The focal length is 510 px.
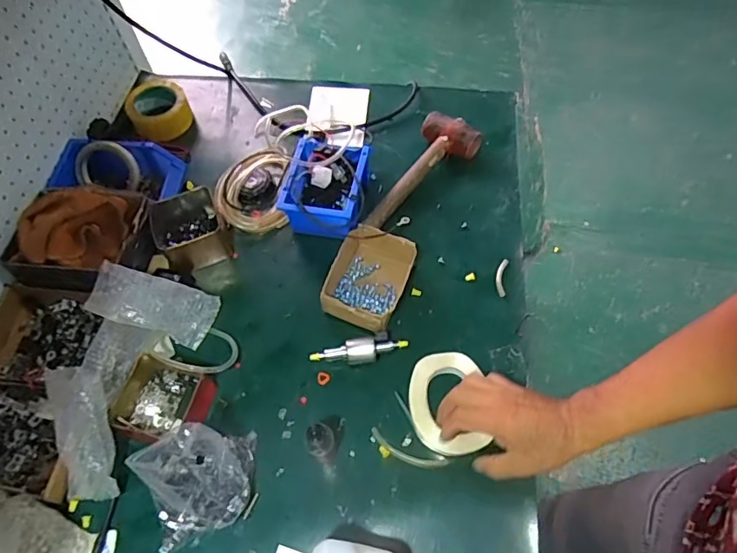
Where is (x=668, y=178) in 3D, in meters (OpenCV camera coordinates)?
(1.086, -0.354, 1.837)

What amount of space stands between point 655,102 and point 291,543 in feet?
7.196

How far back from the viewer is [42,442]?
654mm

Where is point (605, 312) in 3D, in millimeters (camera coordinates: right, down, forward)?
(725, 110, 1550)

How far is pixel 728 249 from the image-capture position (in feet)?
5.433

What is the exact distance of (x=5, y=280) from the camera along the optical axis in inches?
28.21

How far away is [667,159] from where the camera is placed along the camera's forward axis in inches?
73.88

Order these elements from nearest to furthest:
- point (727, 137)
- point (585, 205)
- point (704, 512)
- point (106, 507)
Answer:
point (704, 512)
point (106, 507)
point (585, 205)
point (727, 137)

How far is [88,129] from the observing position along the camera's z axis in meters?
0.834

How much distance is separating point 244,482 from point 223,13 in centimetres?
189.3

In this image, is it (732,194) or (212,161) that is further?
(732,194)

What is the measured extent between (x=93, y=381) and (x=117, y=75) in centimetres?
60.3

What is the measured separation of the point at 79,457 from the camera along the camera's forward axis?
23.76 inches

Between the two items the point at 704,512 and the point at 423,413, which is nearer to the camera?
the point at 704,512

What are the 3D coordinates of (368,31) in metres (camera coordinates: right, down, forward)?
(0.002, -0.970, 2.007)

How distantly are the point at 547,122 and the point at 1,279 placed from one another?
1.845 metres

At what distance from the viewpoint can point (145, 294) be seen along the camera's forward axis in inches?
26.83

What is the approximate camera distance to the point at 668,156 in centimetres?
188.3

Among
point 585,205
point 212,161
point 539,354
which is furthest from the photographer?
point 585,205

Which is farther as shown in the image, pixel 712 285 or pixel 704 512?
pixel 712 285

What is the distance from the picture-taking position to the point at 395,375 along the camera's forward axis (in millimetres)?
691

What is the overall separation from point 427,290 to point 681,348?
369 millimetres

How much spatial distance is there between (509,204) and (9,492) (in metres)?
0.788
